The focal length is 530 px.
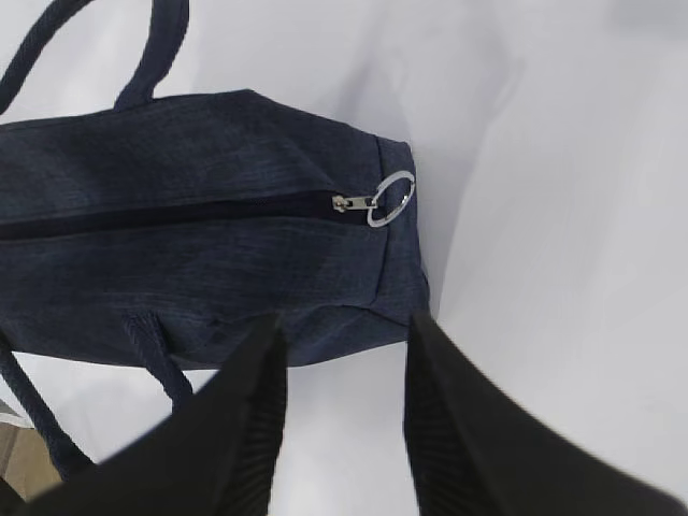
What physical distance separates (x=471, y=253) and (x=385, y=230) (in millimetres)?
74

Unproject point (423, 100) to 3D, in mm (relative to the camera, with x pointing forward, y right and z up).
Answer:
(358, 52, 94)

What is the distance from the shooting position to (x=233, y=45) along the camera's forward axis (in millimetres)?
449

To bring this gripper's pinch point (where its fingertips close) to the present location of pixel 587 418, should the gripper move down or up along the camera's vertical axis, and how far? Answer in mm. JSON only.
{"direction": "down", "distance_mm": 72}

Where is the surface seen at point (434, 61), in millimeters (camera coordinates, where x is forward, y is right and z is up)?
(357, 60, 119)

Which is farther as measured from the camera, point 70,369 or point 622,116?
point 70,369

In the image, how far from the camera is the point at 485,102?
0.337 metres

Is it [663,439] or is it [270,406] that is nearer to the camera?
[270,406]

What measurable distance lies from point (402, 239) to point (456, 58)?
135 millimetres

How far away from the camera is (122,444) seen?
0.457m

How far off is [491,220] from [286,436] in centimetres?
20.9

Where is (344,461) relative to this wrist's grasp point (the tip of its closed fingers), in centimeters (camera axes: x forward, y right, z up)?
(23.4, 0.0, -12.4)

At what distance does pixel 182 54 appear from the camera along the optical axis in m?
0.478

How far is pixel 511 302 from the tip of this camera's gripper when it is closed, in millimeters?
218

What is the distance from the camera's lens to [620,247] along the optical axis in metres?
0.290

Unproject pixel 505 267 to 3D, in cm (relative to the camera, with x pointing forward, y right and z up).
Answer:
(31.9, 9.6, -1.7)

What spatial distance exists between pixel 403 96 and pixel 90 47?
35.9 cm

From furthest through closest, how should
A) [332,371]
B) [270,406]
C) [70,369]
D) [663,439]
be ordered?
1. [70,369]
2. [332,371]
3. [663,439]
4. [270,406]

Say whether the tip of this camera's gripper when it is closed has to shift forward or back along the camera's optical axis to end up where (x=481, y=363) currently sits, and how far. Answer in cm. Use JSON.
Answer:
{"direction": "forward", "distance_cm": 19.8}

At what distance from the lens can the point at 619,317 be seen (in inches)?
11.29

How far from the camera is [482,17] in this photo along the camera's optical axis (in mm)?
345

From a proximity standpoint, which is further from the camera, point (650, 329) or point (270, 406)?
point (650, 329)

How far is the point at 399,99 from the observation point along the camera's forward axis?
1.203 ft

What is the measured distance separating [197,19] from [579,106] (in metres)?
0.336

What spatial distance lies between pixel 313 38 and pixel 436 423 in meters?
0.375

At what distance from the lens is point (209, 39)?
464 millimetres

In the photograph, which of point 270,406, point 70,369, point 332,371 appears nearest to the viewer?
point 270,406
